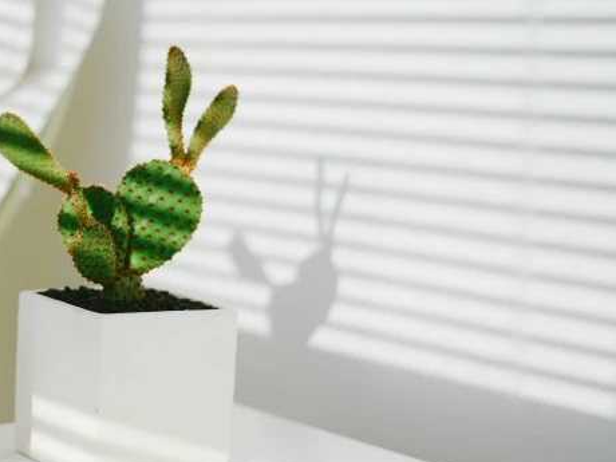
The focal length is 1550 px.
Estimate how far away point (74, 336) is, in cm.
91.0
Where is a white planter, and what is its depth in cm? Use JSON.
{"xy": [123, 390], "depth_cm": 90.1}
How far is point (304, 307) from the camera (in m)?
1.165
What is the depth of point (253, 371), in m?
1.217
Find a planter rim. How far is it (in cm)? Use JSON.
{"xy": [117, 315], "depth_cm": 89.6}
